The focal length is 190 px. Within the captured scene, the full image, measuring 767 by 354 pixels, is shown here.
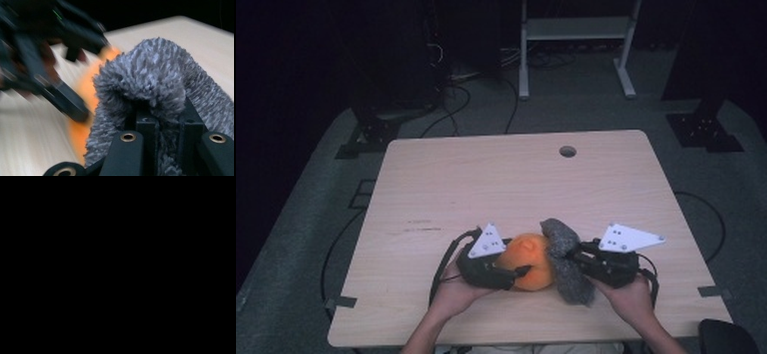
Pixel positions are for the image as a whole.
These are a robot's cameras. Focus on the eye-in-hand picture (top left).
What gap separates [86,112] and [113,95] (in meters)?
0.084

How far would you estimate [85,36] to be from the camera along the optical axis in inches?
7.81

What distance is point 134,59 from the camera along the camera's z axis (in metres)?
0.086

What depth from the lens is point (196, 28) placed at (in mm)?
575

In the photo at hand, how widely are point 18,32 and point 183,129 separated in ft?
0.514

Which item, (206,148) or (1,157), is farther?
(1,157)

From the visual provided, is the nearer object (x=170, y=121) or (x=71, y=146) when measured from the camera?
(x=170, y=121)

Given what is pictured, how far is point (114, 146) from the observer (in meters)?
0.064

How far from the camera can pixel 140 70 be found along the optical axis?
0.082 meters

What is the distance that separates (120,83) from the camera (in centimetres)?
8.1

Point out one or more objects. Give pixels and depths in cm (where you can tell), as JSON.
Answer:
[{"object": "grey cover", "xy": [149, 75], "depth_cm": 7.9}, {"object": "orange plush", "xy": [89, 88]}]

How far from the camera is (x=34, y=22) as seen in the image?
0.566ft

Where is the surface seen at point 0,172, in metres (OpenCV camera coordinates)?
(-0.136, 0.100, 0.240)

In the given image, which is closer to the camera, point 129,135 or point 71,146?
point 129,135

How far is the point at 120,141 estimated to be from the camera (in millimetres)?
66

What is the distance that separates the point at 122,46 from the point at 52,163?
0.347 m

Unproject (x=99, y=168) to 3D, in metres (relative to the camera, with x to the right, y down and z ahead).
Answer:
(-0.006, 0.028, 0.067)

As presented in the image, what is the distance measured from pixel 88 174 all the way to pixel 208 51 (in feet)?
1.528
